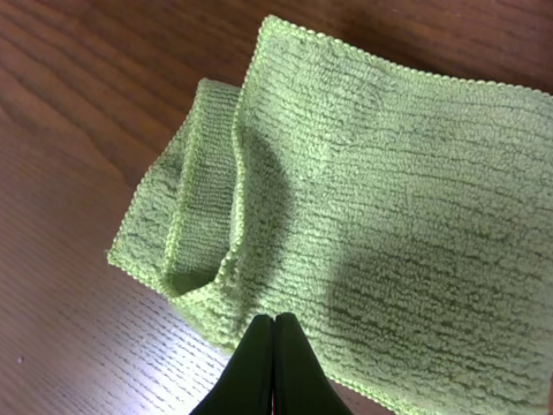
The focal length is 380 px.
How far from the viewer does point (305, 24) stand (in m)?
0.182

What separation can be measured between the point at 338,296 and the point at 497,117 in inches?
3.13

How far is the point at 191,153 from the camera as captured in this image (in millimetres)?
137

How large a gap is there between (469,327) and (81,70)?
223 millimetres

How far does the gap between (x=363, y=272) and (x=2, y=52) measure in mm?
242

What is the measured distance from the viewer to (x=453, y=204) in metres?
0.121

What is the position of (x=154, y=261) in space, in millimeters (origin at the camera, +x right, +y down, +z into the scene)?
(-46, 20, 141)

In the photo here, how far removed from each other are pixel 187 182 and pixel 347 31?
10.8 centimetres

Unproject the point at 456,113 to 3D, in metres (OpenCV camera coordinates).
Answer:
(0.061, -0.032, 0.127)

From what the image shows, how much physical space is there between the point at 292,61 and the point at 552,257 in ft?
0.347

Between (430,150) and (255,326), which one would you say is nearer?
(255,326)

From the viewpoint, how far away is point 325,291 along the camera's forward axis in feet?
0.412

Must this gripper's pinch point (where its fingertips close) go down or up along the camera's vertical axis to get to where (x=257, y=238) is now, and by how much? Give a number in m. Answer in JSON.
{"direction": "up", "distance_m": 0.024}

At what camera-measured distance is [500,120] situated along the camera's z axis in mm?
123

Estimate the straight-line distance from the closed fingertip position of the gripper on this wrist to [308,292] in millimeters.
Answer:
35

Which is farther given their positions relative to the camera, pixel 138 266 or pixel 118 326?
pixel 118 326

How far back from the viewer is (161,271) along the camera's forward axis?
13.7 centimetres

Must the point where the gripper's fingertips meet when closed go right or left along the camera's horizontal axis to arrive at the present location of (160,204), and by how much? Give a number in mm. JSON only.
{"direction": "left", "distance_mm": 43}

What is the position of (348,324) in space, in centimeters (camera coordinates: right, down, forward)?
(2.3, 3.8, 12.2)

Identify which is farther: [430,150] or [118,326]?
[118,326]

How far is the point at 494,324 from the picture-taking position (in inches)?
4.52

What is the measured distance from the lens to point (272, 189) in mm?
134

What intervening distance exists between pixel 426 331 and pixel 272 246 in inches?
2.23

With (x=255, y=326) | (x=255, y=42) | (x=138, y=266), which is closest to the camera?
(x=255, y=326)

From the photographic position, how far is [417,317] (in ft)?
0.388

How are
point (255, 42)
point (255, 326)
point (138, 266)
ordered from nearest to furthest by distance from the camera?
point (255, 326) → point (138, 266) → point (255, 42)

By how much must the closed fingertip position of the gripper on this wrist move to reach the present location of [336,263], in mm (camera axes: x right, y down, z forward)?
(22, -16, 32)
